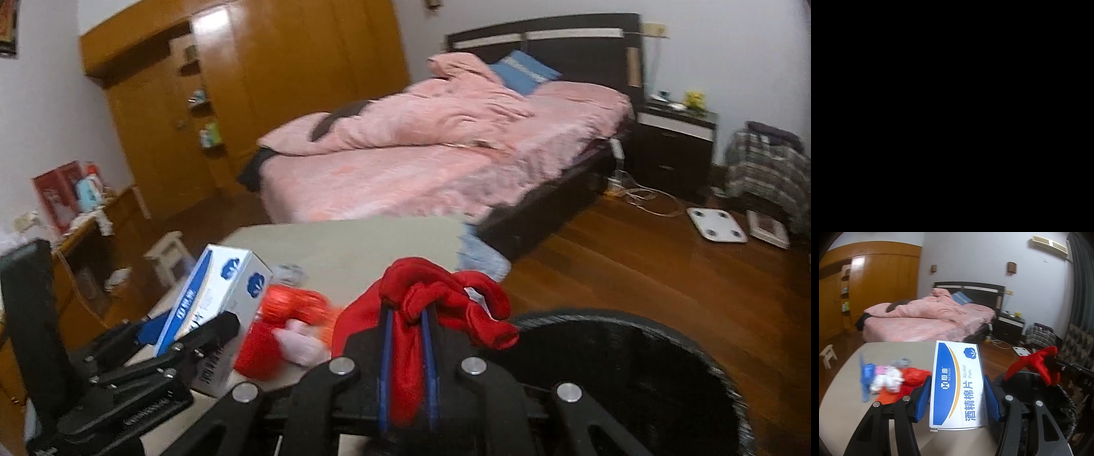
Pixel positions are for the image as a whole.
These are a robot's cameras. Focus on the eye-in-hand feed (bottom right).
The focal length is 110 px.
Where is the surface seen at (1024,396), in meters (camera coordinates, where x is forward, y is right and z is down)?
(0.322, 0.264, 0.201)

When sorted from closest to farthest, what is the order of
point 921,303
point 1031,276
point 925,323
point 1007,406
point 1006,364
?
point 1007,406 → point 925,323 → point 921,303 → point 1006,364 → point 1031,276

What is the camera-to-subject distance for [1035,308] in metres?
1.61

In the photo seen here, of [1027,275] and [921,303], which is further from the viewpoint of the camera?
[1027,275]

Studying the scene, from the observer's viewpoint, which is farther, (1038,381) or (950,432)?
(1038,381)

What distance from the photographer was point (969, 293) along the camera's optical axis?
7.364ft

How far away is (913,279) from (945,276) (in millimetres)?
1211

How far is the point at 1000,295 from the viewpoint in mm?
1892

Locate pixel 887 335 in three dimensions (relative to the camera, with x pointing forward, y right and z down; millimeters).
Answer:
(685, -513, -70)

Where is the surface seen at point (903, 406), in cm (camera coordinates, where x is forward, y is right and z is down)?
(6.1, -3.8, 4.4)

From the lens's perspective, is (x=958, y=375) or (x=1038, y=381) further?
(x=1038, y=381)

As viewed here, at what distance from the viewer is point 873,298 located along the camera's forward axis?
208.3 cm

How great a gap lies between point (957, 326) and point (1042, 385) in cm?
87.7

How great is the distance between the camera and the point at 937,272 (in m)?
2.58

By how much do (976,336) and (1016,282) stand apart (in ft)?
4.85

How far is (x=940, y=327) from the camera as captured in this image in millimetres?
911

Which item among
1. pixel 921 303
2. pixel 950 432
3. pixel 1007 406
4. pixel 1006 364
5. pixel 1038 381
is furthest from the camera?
pixel 1006 364

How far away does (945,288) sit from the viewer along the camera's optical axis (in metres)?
2.54

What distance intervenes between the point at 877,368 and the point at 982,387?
1.100 feet

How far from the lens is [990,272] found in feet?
6.08

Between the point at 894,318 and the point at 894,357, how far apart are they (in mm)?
902

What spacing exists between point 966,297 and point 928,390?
7.943 ft

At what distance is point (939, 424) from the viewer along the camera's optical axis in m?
0.07
